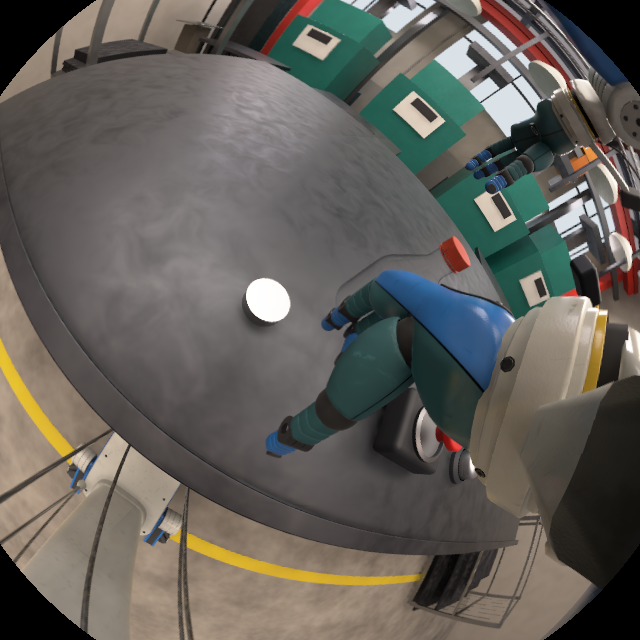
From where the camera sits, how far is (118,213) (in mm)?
189

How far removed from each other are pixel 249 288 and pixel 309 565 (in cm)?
148.0

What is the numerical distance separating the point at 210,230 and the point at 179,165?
0.143 metres

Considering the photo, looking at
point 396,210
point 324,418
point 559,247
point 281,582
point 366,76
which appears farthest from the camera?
point 366,76

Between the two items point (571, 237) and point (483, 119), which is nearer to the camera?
point (571, 237)

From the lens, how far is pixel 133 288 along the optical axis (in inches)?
7.27

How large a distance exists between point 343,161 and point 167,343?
2.051ft

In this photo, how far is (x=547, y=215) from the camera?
2.412m

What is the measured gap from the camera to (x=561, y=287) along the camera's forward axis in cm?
230.1

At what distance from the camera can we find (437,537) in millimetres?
284

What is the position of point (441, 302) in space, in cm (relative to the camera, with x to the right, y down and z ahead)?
(4.1, -0.6, 7.2)

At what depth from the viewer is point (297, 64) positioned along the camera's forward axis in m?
1.809

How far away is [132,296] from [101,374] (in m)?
0.087

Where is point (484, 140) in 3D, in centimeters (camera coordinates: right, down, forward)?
(294.2, -321.1, 259.2)

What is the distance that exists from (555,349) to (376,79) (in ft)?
17.086

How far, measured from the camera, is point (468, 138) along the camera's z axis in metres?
2.730

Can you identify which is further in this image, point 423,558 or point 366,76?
point 366,76

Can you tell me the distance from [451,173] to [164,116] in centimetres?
472.8

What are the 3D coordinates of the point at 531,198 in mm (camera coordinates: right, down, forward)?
(2879, -1654, 1968)

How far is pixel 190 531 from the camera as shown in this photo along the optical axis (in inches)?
24.02

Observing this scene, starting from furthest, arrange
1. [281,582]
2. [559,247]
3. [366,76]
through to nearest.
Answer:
[366,76] > [559,247] > [281,582]

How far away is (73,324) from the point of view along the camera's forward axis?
135mm

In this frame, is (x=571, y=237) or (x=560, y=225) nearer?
(x=571, y=237)
